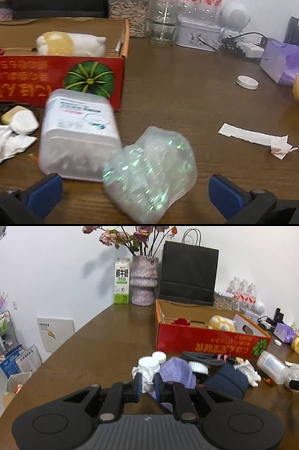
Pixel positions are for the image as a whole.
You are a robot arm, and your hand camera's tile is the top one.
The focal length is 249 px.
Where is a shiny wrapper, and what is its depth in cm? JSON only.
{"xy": [153, 177], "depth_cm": 15.5}
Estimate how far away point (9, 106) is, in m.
0.276
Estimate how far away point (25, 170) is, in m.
0.210
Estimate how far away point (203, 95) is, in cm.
37.6
